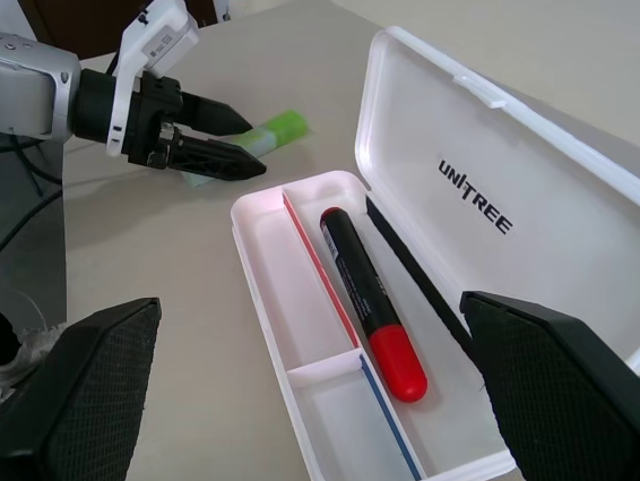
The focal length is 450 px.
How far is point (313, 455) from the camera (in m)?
0.17
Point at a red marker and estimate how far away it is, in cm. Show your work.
Pixel: (372, 301)
Edge pixels: (356, 312), (388, 298)
Apparent size = √((388 - 356)² + (312 - 298)²) = 35 px
Actual size ≈ 1.7 cm
Depth = focal length · actual size / apparent size = 450 · 1.7 / 35 = 21.9 cm
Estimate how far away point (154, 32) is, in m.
0.28
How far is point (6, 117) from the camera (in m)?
0.28
